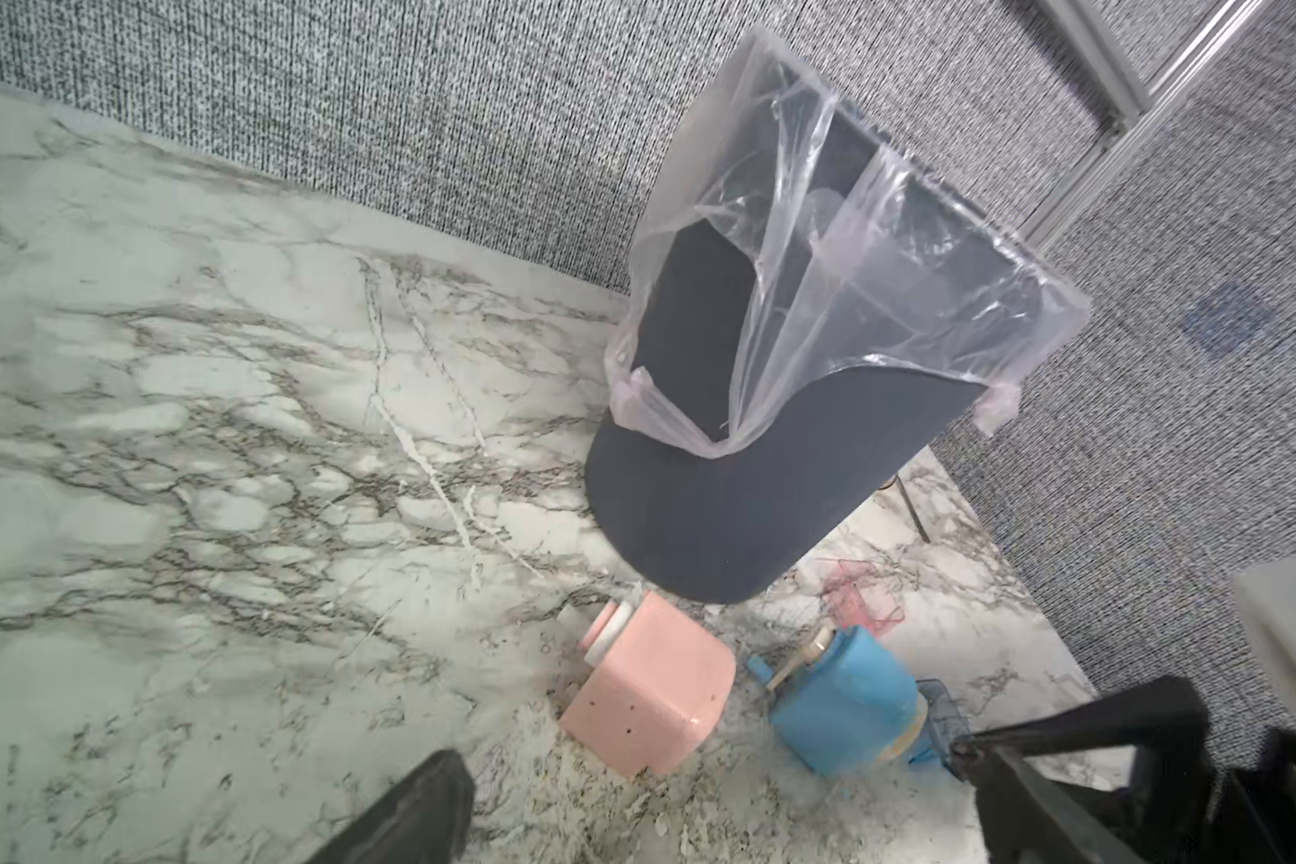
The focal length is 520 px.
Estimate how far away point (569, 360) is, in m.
0.479
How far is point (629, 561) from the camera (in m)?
0.367
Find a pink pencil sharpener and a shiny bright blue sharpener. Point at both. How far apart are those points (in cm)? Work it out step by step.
Pink pencil sharpener: pixel (642, 713), depth ≈ 24.5 cm
Shiny bright blue sharpener: pixel (850, 707), depth ≈ 31.4 cm
Gap in the image plane ≈ 11.8 cm
Depth gap = 31.4 - 24.5 = 6.9 cm
Total distance = sqrt(gap in the image plane^2 + depth gap^2) = sqrt(11.8^2 + 6.9^2) = 13.7 cm
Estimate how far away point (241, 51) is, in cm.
39.9
